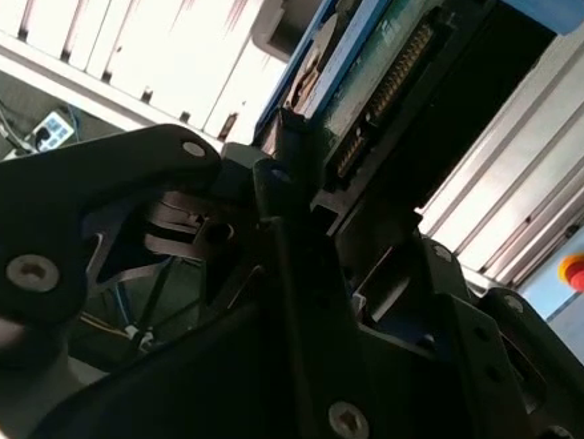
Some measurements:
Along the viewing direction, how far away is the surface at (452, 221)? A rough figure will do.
55 centimetres
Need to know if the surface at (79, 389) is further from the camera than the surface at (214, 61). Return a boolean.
false
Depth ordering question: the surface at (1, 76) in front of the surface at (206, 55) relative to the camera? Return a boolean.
false
